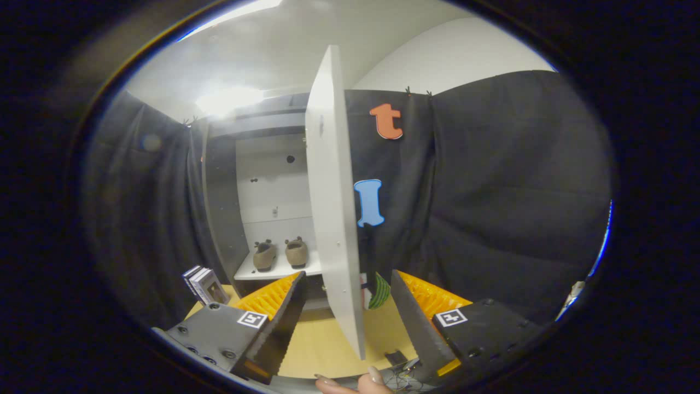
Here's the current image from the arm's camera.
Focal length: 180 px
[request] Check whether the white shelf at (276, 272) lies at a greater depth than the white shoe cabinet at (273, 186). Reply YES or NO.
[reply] NO
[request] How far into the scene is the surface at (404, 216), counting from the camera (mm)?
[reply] ~1030 mm
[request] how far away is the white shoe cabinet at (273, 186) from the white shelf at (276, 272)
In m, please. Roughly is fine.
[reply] ~0.44 m
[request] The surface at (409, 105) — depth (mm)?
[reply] ~932 mm
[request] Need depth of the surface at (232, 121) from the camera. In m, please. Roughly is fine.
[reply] ~0.43 m
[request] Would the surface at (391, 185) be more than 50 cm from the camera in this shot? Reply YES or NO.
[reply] YES
